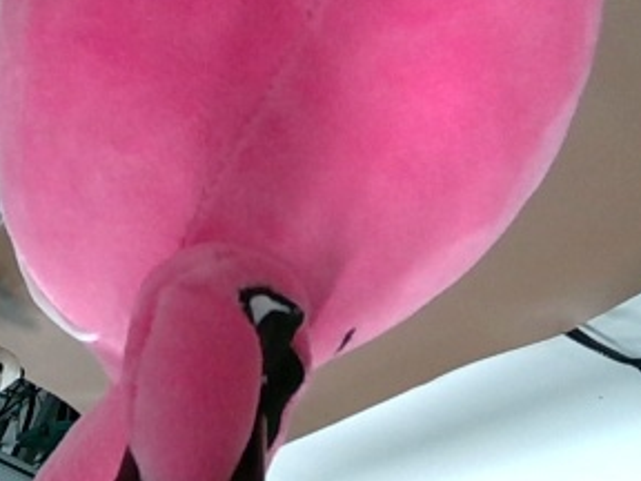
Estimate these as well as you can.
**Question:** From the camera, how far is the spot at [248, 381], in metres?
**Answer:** 0.136m

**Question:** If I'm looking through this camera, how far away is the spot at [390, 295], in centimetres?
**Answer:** 17.2cm

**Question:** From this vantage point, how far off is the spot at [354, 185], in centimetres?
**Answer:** 16.1cm

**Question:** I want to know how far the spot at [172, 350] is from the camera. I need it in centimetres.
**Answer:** 13.6cm

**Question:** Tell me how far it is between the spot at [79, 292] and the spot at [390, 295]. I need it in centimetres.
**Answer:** 6.2cm

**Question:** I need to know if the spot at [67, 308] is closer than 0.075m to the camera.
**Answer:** no

